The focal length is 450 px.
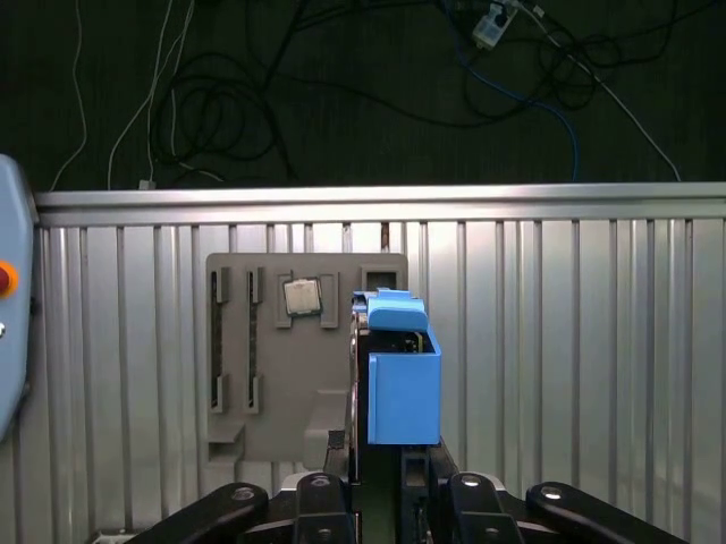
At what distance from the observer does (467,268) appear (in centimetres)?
46.8

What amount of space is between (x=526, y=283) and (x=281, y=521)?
418 mm

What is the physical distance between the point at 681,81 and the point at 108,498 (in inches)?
65.19

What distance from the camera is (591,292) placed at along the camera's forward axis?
1.532 ft

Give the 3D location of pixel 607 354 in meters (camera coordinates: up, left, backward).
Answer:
(-0.080, -0.256, -0.468)

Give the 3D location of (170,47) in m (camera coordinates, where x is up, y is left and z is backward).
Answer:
(0.680, 0.566, -1.307)

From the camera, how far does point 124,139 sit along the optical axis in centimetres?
132.1

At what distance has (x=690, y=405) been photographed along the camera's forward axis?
0.47m

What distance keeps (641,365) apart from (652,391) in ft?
0.10

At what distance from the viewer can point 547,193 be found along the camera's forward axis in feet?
1.52

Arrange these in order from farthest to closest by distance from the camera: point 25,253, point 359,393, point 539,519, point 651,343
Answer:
point 651,343
point 25,253
point 359,393
point 539,519

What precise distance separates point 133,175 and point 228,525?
1.44 meters

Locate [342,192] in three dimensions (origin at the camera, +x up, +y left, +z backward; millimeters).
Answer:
(89, 22, -467)

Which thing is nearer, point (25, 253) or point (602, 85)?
point (25, 253)

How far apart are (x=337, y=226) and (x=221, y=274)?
126mm

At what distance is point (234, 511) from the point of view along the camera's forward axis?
0.10 metres

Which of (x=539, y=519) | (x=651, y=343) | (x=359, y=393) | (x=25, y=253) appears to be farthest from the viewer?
(x=651, y=343)

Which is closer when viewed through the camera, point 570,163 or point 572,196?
point 572,196

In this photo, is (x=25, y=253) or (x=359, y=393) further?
(x=25, y=253)

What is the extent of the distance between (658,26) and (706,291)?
120.4 cm

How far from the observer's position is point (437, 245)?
46.8 centimetres

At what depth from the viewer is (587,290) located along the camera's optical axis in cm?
46.7

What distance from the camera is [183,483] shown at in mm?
476
